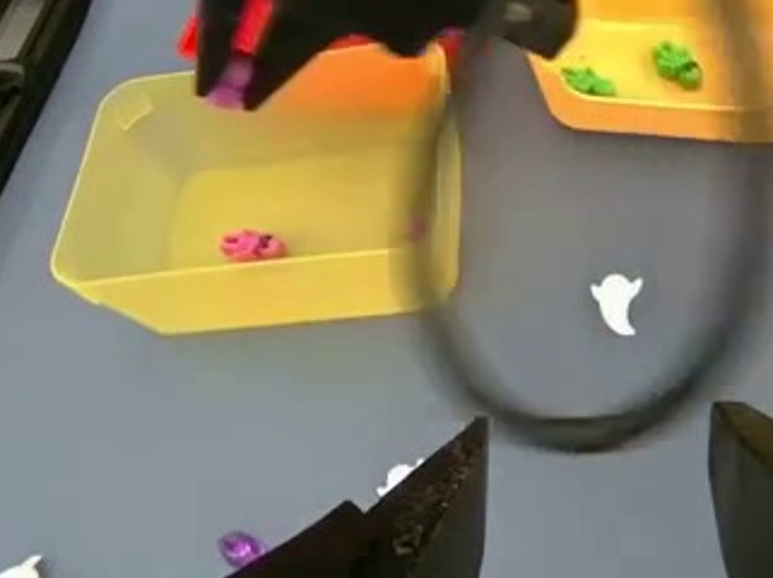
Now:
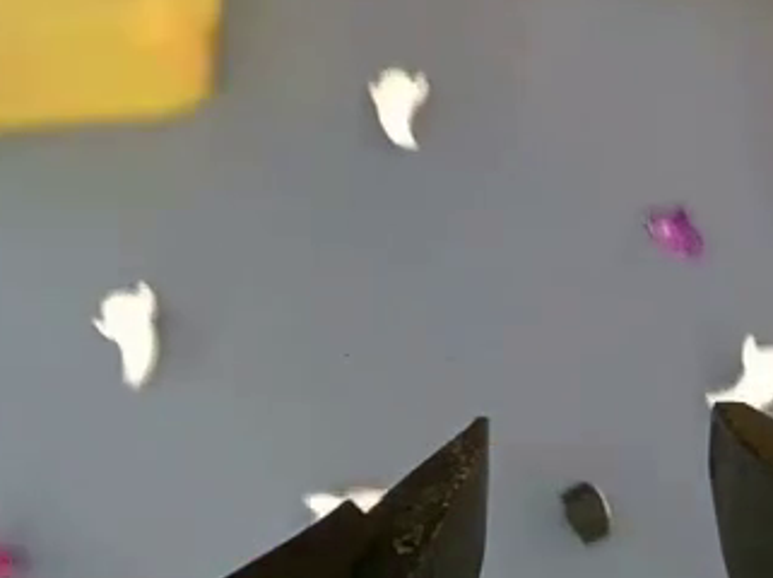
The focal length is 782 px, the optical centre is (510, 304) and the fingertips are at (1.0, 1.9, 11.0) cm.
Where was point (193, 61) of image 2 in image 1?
[447, 269]
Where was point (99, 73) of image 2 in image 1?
[383, 285]
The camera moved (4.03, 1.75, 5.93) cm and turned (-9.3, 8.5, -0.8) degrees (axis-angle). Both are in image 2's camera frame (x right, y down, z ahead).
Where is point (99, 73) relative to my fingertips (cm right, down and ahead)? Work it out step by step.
In image 1: (383, 285)
Lens distortion: small
With the camera's turn undone = (383, 285) rotated by (9.3, -8.5, 0.8) degrees = (258, 150)
Disparity in x = 258 − 99 = 159 px
Pixels from centre = 258 − 510 = -252 px
Depth = (focal length × move right − pixels from centre × move ahead) ÷ disparity = (782 × 4.03 − (-252) × 5.93) ÷ 159 = (3151.46 − (-1494.36)) ÷ 159 = 4645.82 ÷ 159 = 29.2 cm
Right of the camera ≈ -15.5 cm
Down from the camera ≈ -8.7 cm
From the fingertips = (right, down, depth) − fingertips = (-15.5, -8.7, 29.2) − (1.0, 1.9, 11.0) = (-16.5, -10.6, 18.2) cm
Is that point where the fingertips would close? no
